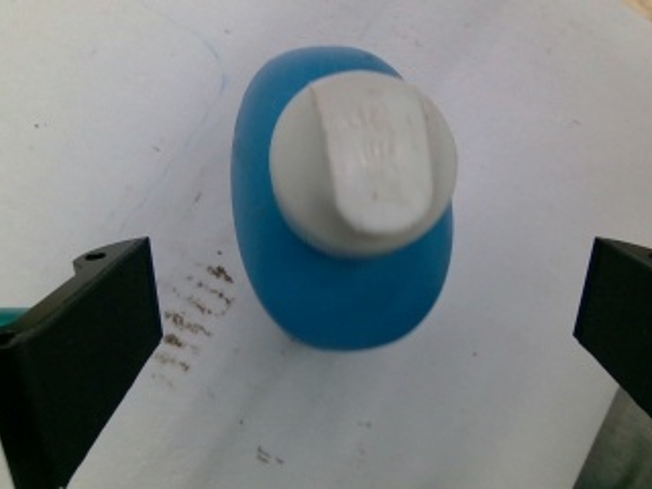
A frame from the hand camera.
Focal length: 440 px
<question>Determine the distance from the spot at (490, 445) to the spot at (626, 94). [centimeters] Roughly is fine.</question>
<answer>25 centimeters</answer>
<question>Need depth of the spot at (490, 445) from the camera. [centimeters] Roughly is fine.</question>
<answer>25 centimeters</answer>
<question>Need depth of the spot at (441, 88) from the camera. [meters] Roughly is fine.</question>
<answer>0.29 meters</answer>
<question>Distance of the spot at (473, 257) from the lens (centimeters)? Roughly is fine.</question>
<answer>27 centimeters</answer>
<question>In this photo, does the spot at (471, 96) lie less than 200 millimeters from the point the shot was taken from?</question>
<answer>no</answer>
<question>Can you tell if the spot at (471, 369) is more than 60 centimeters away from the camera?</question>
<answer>no</answer>
